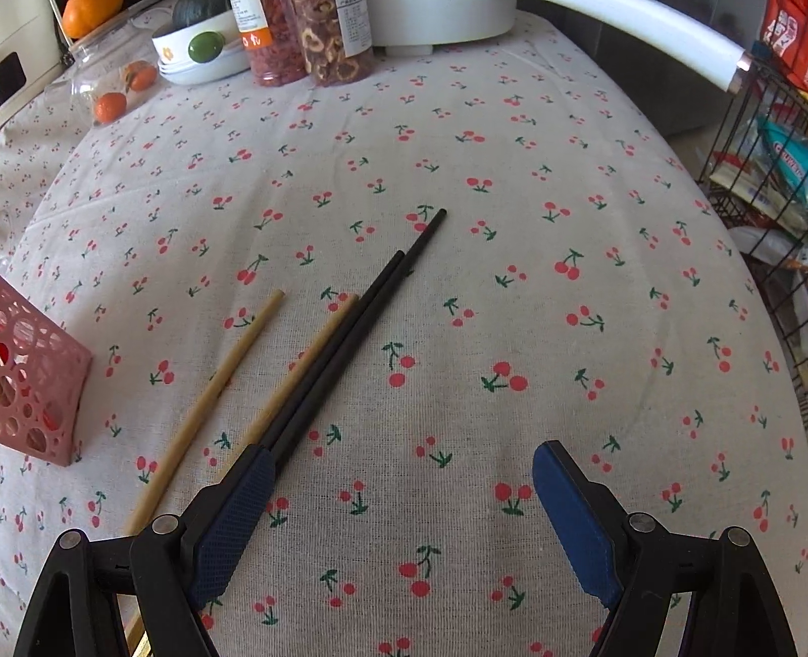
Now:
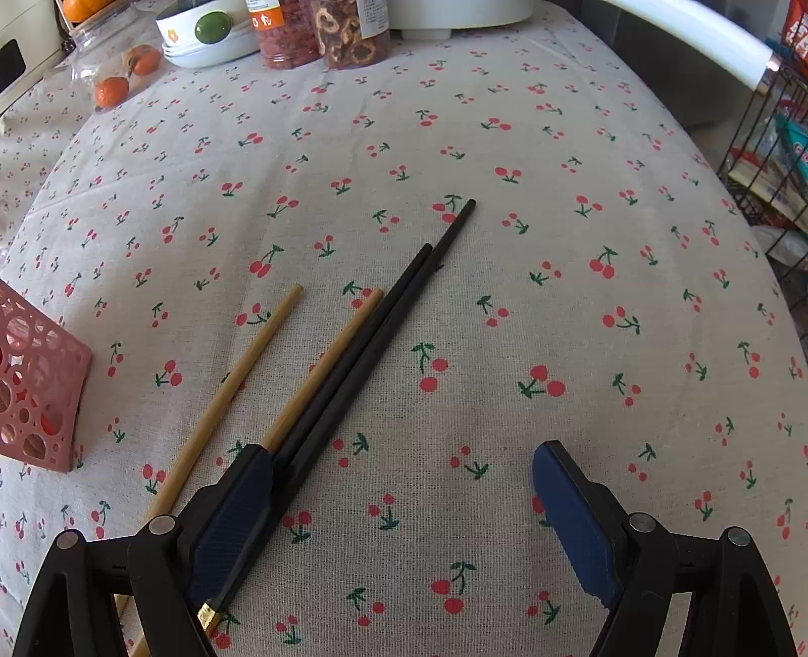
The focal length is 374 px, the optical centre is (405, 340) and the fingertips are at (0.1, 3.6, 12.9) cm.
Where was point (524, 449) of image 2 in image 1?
[487, 439]
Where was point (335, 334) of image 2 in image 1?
[312, 335]
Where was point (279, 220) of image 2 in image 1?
[264, 231]
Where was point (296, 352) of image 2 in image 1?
[277, 351]
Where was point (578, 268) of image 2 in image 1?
[544, 270]
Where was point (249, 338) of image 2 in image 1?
[235, 340]
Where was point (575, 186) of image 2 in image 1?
[544, 193]
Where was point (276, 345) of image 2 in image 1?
[260, 345]
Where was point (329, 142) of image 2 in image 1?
[313, 157]
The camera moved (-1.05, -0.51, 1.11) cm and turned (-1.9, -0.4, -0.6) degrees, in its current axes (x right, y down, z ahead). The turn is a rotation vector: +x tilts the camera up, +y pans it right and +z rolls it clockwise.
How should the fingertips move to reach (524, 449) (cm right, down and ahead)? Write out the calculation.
Same point in image 1: (487, 439)
Lens distortion: too large to triangulate
Depth ~ 11.7 cm
Right of the camera ~ 4.0 cm
Down from the camera ~ 3.7 cm
From the fingertips = (right, down, depth) - fingertips = (4.0, 3.7, 11.7) - (0.1, 3.6, 12.9) = (3.9, 0.1, -1.2) cm
Would closing now pinch that exact spot? maybe
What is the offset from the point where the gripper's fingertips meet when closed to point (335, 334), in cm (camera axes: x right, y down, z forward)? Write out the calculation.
Same point in image 1: (312, 335)
Lens distortion: small
Corrected for the turn = (312, 335) rotated by (1.9, 0.4, 0.6) degrees = (315, 322)
Parallax in x = 315 - 335 = -20 px
Pixels from centre = 315 - 405 = -90 px
Depth = (focal length * move right - pixels from centre * move ahead) / parallax = (374 * (-1.05) - (-90) * 1.11) / (-20) = (-392.7 - (-99.9)) / (-20) = -292.8 / (-20) = 14.6 cm
Right of the camera = (x - centre x) * depth / focal length = (335 - 405) * 14.6 / 374 = -2.7 cm
Down from the camera = (y - centre y) * depth / focal length = (334 - 340) * 14.6 / 374 = -0.2 cm
From the fingertips = (right, down, depth) - fingertips = (-2.7, -0.2, 14.6) - (0.1, 3.6, 12.9) = (-2.8, -3.8, 1.7) cm
Would closing now pinch that exact spot? no
